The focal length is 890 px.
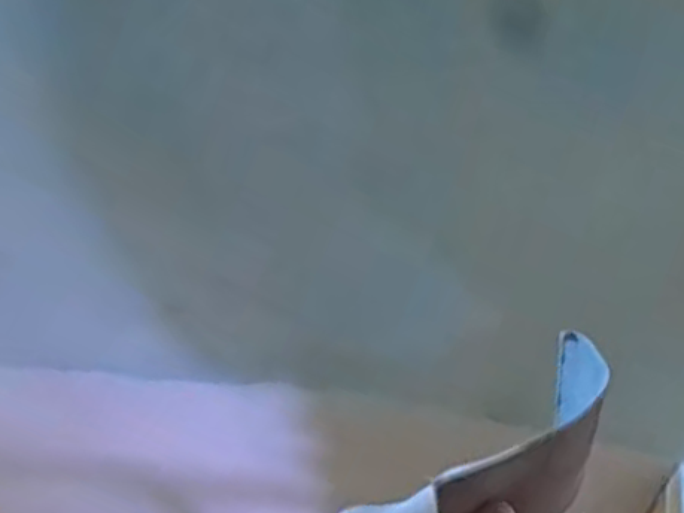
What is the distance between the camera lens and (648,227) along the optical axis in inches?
17.54

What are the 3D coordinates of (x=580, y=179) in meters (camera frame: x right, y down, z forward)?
(0.119, -0.038, 0.432)

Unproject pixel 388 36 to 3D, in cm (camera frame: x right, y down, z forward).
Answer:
(2.2, -9.3, 39.1)

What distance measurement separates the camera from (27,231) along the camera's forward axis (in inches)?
54.99

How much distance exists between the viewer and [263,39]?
410 mm

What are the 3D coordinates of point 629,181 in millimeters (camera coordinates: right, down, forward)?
(141, -37, 422)

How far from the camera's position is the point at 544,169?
1.424ft

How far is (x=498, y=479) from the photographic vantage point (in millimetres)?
340

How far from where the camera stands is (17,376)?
5.074 ft

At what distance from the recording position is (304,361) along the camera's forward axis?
2.182 ft

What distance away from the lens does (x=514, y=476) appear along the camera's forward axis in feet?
1.130

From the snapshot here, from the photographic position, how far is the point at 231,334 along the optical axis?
0.650m
